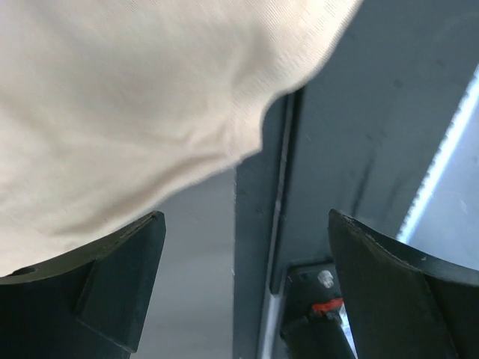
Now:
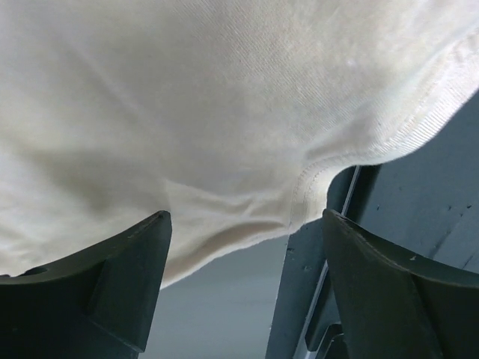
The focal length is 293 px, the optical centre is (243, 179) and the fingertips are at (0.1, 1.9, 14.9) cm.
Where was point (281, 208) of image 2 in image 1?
[220, 139]
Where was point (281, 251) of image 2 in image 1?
[230, 186]
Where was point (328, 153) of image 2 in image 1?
[246, 77]
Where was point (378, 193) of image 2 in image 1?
[307, 122]
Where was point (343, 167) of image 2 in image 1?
[267, 96]
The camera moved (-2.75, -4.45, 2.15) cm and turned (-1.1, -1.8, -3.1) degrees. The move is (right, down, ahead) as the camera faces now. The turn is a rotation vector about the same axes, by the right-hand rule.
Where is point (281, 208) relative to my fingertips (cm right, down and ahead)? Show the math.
Same point in image 1: (220, 139)
Lens distortion: small
With the camera's turn undone = (220, 139) rotated by (1.1, 1.8, 3.1) degrees = (232, 132)
Parallax in y = 132 - 208 = -76 px
Pixels from centre = 132 - 179 = -47 px
Depth = (focal length × move down - pixels from centre × move ahead) / parallax = (293 × (-4.45) - (-47) × 2.15) / (-76) = (-1303.85 - (-101.05)) / (-76) = -1202.8 / (-76) = 15.8 cm
Right of the camera = (x - centre x) × depth / focal length = (281 - 243) × 15.8 / 293 = 2.0 cm
Down from the camera = (y - centre y) × depth / focal length = (208 - 179) × 15.8 / 293 = 1.6 cm
From the fingertips = (right, down, depth) - fingertips = (2.0, 1.6, 15.8) - (0.1, 1.9, 14.9) = (1.9, -0.3, 0.9) cm
Would closing now pinch that exact spot? maybe
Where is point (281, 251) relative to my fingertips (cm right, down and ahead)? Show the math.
Same point in image 1: (230, 186)
Lens distortion: small
With the camera's turn undone = (230, 186) rotated by (1.1, 1.8, 3.1) degrees = (239, 180)
Parallax in y = 180 - 251 = -71 px
Pixels from centre = 180 - 179 = 1 px
Depth = (focal length × move down - pixels from centre × move ahead) / parallax = (293 × (-4.45) - 1 × 2.15) / (-71) = (-1303.85 - 2.15) / (-71) = -1306 / (-71) = 18.4 cm
Right of the camera = (x - centre x) × depth / focal length = (281 - 243) × 18.4 / 293 = 2.4 cm
Down from the camera = (y - centre y) × depth / focal length = (251 - 179) × 18.4 / 293 = 4.5 cm
From the fingertips = (right, down, depth) - fingertips = (2.4, 4.5, 18.4) - (0.1, 1.9, 14.9) = (2.3, 2.6, 3.5) cm
Would closing now pinch that exact spot? no
